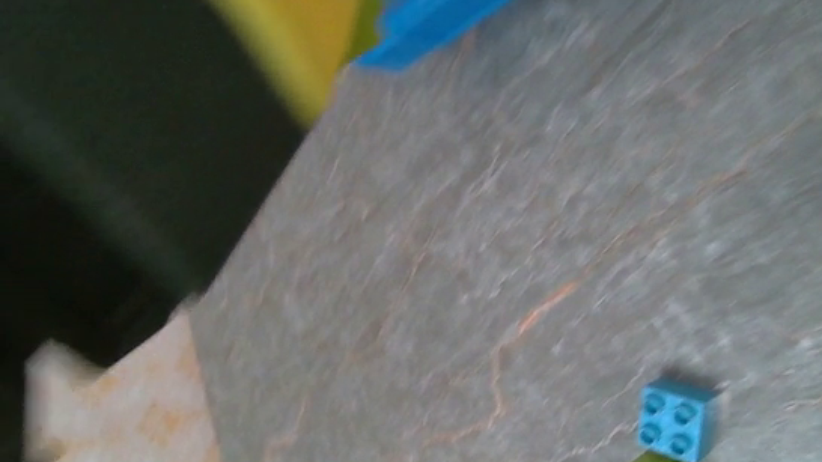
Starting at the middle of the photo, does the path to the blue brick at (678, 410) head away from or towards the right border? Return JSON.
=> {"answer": "towards"}
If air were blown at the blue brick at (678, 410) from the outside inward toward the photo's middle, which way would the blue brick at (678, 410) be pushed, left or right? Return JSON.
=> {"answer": "left"}
